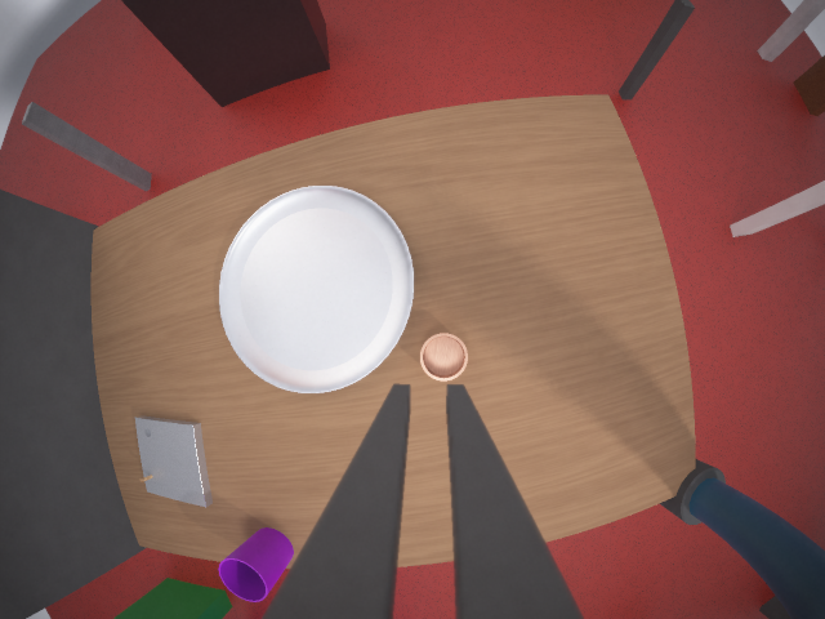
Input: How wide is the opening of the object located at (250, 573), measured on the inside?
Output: 2.5 inches
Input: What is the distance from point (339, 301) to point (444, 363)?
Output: 5.6 inches
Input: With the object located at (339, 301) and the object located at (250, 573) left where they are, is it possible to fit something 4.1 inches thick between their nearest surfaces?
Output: yep
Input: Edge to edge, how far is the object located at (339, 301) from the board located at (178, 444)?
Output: 5.0 inches
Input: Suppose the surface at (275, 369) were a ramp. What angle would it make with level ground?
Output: 19°
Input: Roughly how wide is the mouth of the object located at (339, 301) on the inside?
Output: 9.9 inches
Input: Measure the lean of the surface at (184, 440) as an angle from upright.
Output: 90°
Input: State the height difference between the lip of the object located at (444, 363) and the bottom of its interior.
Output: 1.2 inches
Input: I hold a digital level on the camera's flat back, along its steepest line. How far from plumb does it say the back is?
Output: 83°
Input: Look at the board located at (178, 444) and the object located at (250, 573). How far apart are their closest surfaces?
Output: 3.0 inches
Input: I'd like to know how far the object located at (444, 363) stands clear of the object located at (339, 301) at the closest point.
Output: 1.1 inches
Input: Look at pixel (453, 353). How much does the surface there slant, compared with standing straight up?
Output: 89°
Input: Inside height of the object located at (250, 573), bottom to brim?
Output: 3.6 inches
